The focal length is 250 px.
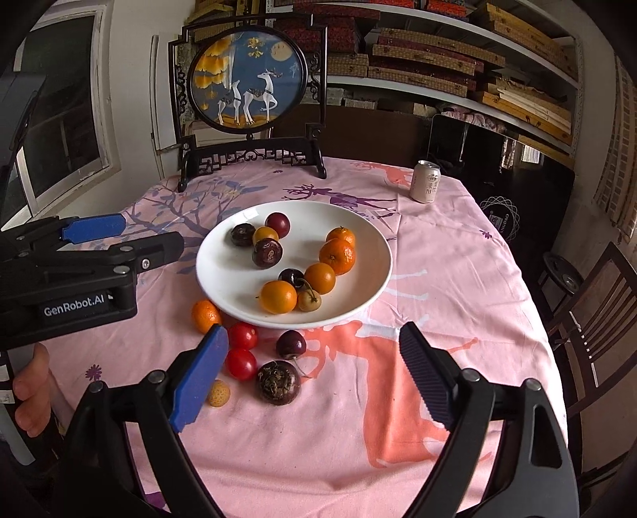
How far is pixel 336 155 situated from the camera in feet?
3.974

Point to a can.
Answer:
[425,181]

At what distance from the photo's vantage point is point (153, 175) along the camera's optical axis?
4.125ft

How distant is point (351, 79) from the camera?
999mm

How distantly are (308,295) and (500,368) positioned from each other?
24.0 cm

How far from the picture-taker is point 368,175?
62.9 cm

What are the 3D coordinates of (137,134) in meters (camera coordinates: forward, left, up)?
(1.023, 1.054, 0.743)

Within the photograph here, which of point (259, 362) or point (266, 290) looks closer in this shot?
point (259, 362)

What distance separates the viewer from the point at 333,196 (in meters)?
0.502

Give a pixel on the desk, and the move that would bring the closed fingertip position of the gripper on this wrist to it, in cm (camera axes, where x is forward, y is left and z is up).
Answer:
[458,279], offset (18.7, -20.9, 0.8)

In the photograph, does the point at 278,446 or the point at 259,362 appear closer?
the point at 278,446

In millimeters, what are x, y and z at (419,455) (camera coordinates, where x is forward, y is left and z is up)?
(146, -90, -168)

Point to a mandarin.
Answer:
(205, 316)

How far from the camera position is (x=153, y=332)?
0.234 meters

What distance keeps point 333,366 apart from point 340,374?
0.035 feet

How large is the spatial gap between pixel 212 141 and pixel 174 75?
3.186 feet

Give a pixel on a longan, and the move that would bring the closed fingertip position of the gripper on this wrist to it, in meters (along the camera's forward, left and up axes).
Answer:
(219, 393), offset (0.048, 0.083, -0.078)

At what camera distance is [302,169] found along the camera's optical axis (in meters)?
0.645

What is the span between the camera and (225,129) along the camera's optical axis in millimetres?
537

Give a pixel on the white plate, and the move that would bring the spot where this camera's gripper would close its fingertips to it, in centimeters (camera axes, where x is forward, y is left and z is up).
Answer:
(239, 287), offset (16.2, 9.5, 0.3)

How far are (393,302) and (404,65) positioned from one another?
50.31 inches

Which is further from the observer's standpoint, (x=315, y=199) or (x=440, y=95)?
(x=440, y=95)
